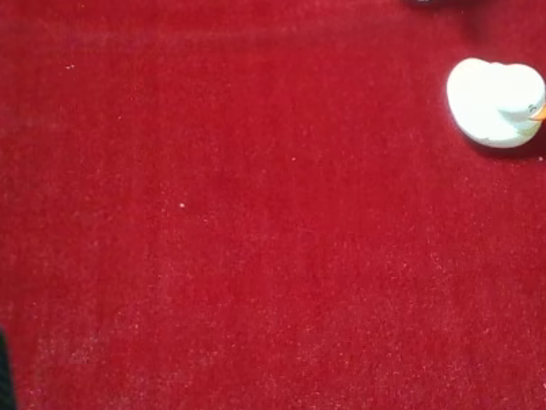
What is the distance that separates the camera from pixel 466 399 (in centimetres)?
35.9

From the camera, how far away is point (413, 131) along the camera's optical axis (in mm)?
423

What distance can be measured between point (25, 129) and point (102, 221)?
2.82 inches

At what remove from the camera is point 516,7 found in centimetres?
45.8

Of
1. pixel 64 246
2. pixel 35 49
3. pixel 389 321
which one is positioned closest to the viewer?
pixel 389 321

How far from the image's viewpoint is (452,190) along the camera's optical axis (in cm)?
40.6

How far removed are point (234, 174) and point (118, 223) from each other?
0.200 feet

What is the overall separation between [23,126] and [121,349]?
5.35 inches

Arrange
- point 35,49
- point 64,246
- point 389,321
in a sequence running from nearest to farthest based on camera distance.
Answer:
point 389,321, point 64,246, point 35,49

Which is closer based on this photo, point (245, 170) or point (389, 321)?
point (389, 321)

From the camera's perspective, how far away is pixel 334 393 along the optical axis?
363 mm

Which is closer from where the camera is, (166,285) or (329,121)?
(166,285)

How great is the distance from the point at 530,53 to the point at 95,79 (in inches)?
9.31

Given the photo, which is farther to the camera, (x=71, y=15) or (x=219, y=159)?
(x=71, y=15)

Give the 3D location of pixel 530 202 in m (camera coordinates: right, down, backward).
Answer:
(0.126, -0.001, -0.401)

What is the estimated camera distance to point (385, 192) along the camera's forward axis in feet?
1.337

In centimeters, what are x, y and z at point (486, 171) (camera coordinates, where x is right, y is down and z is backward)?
(10.7, -1.7, -41.0)

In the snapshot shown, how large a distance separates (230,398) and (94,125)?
16.2 centimetres

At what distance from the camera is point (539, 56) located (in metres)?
0.441

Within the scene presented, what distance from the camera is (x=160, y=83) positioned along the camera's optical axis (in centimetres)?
44.7

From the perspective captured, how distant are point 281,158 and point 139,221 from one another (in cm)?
7.7

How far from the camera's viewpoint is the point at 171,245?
0.401 m

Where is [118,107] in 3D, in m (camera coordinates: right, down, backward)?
(-0.081, -0.051, -0.440)
